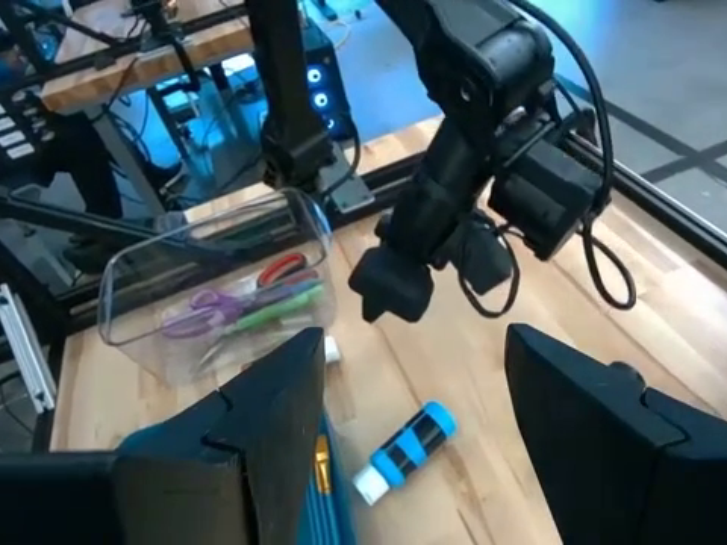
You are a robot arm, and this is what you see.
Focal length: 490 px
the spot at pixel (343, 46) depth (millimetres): 3455
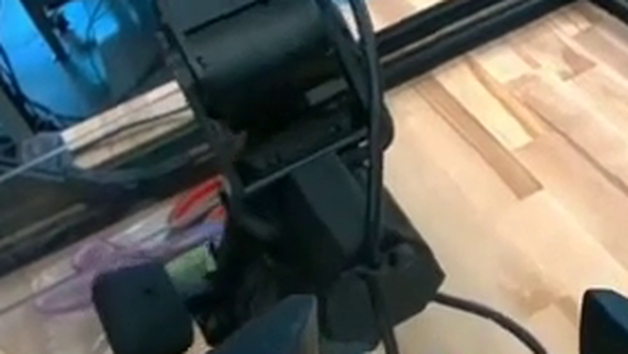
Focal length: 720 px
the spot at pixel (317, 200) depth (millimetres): 320
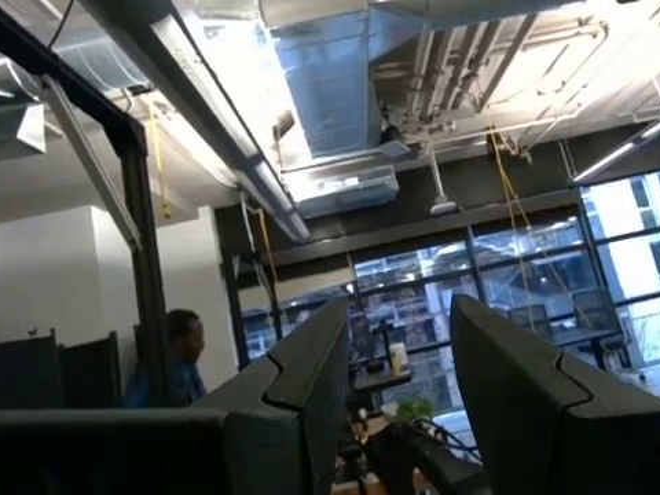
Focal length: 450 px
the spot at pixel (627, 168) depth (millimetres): 4863
